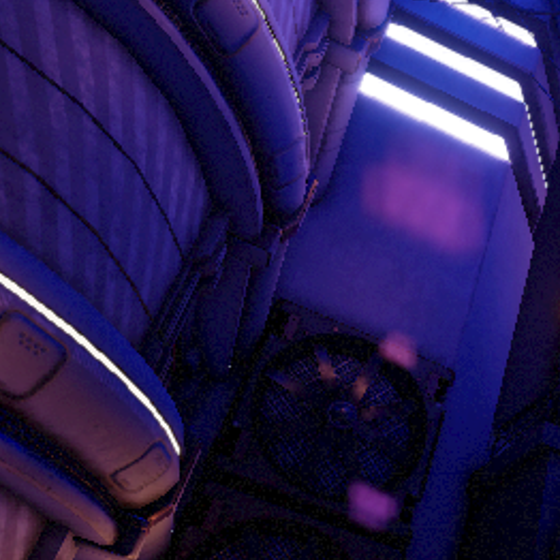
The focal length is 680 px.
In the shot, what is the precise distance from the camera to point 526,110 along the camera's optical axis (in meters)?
21.1

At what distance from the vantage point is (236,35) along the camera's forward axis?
8.71 metres

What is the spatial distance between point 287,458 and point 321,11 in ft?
26.3

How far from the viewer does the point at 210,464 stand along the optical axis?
12.9 m

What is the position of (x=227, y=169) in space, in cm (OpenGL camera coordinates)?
(-60, 132, -943)

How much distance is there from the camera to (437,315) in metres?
16.5

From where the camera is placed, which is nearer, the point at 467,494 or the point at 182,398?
the point at 182,398

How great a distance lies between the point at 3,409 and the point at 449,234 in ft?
44.8

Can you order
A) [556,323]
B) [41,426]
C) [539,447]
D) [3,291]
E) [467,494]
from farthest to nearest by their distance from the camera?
[556,323]
[467,494]
[539,447]
[41,426]
[3,291]

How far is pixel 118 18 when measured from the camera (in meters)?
8.26

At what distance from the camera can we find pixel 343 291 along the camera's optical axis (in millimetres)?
16365

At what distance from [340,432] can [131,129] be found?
758cm

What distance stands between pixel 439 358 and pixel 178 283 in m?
8.36

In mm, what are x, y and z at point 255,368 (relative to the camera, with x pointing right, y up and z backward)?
(-459, -1845, -13930)

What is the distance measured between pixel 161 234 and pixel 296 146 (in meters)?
2.30

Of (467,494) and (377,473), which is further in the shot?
(467,494)

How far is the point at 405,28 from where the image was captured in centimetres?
2242

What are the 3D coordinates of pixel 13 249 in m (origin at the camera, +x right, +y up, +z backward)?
(-2.15, 0.18, -6.24)

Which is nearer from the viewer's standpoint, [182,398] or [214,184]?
[214,184]

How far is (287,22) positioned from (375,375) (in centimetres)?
678

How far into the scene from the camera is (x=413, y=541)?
44.7 feet

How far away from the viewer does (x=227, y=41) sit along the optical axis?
8706 mm

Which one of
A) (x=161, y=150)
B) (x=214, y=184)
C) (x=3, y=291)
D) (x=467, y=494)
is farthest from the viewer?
(x=467, y=494)
